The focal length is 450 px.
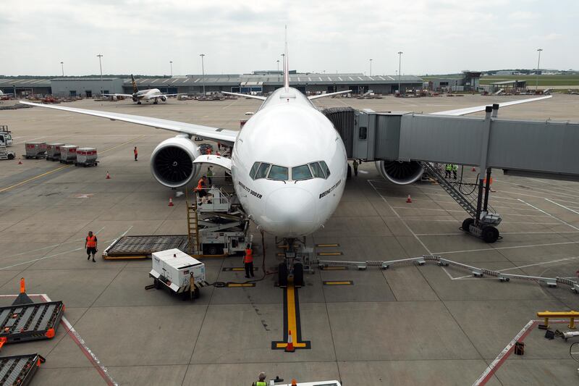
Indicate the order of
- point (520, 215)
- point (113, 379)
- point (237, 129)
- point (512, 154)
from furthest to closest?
point (237, 129) → point (520, 215) → point (512, 154) → point (113, 379)

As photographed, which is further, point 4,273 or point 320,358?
point 4,273

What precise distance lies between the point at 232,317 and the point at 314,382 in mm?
3952

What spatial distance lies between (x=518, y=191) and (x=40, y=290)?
82.6 feet

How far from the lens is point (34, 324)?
11.6 metres

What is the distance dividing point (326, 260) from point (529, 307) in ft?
21.5

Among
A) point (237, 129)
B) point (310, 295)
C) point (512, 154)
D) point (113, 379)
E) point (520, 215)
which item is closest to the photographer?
point (113, 379)

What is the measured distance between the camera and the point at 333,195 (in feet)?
40.1

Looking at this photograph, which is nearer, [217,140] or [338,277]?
[338,277]

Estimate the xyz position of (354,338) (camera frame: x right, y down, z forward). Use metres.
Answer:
(1.63, 3.62, 11.15)

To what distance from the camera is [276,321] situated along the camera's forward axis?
12.0 m

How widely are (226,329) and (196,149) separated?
48.2ft

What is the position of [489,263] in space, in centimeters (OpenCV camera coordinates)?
(709, 251, 1586)

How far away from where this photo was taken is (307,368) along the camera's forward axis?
392 inches

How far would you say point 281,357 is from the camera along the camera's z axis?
410 inches

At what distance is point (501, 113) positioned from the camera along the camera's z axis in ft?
231

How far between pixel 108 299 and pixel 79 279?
2.08 meters

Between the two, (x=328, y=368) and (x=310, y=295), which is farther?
(x=310, y=295)

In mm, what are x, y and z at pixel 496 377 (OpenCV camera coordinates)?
(4478, 3986, 9672)

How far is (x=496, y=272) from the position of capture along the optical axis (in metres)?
14.9

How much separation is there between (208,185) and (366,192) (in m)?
9.19

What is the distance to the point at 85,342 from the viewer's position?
11125 millimetres

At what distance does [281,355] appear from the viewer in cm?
1046
